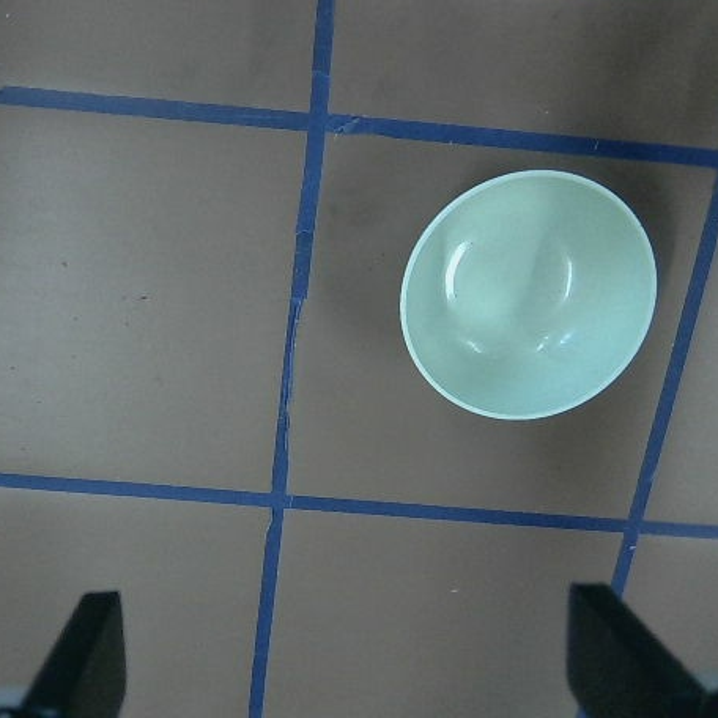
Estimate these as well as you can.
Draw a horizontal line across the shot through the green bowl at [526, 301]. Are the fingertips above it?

no

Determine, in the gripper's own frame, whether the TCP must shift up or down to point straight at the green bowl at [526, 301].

up

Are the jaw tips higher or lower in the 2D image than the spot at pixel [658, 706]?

higher

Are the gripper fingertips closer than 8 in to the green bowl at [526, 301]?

no

